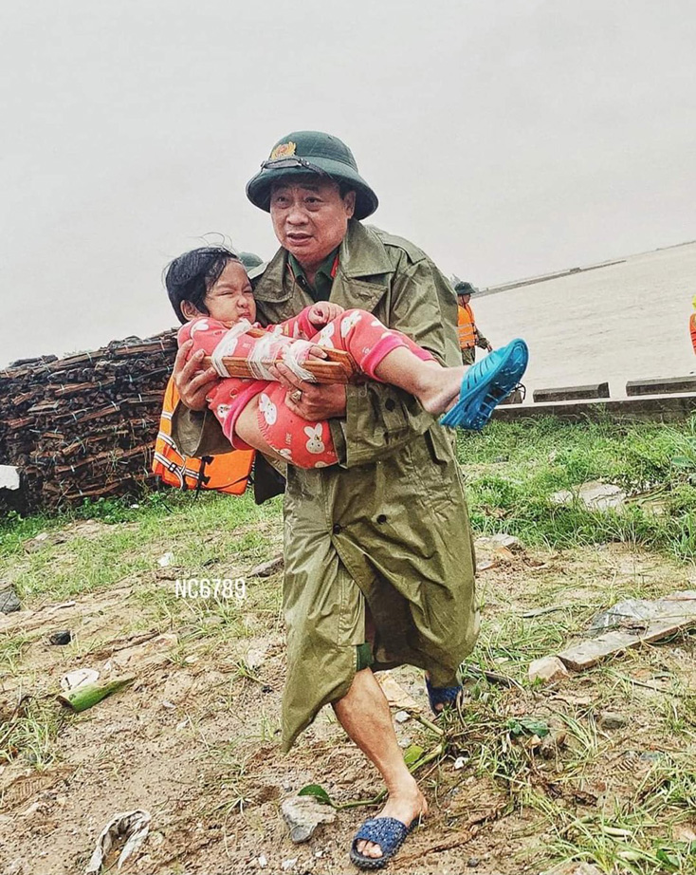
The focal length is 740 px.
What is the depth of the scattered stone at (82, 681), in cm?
372.5
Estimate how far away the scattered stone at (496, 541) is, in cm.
459.4
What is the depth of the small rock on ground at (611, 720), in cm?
242.6
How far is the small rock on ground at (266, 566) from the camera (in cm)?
486.7
